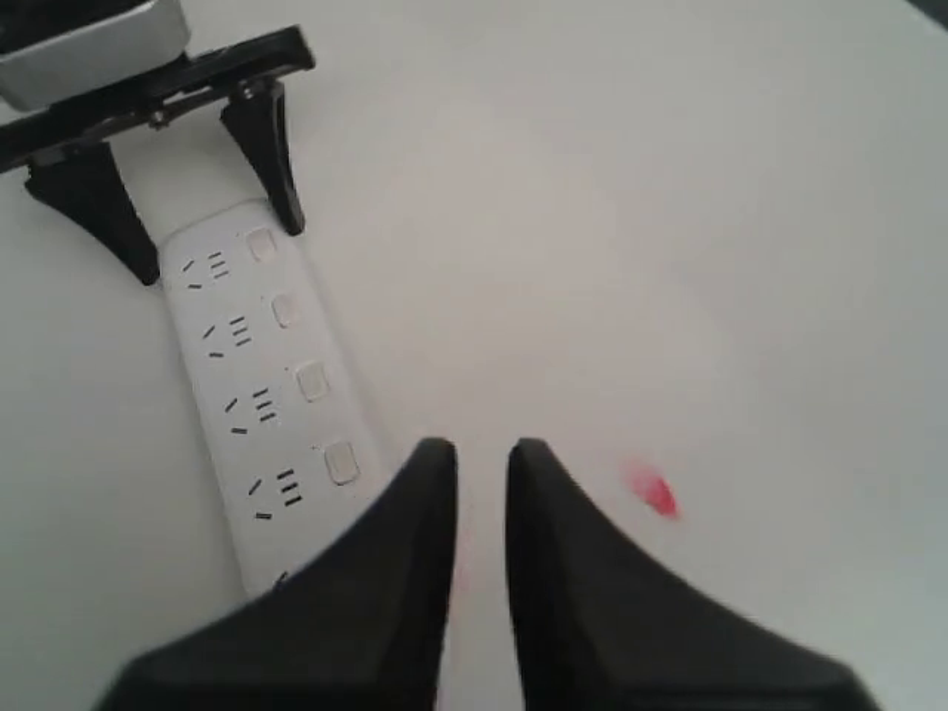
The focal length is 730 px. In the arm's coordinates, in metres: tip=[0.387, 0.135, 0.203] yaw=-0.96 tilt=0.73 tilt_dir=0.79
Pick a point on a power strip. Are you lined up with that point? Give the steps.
Power strip: at (294, 451)
Going straight down, the gripper lands at: (541, 575)
Error right in the image ≈ -0.109 m
Error up in the image ≈ 0.052 m
Image right, in the arm's axes = (cos(yaw), sin(yaw)) = (cos(-0.96), sin(-0.96)) = (0.574, -0.819)
Image up, in the arm's axes = (-sin(yaw), cos(yaw)) = (0.819, 0.574)
Move = error right × image right + error up × image up = -0.109 × (0.574, -0.819) + 0.052 × (0.819, 0.574) = (-0.020, 0.119) m
Goal = tip + move = (0.387, 0.135) + (-0.020, 0.119) = (0.367, 0.254) m
Length of the move = √((-0.020)² + 0.119²) = 0.121 m
Lined up (within 0.02 m)? 0.121 ≥ 0.02, so no
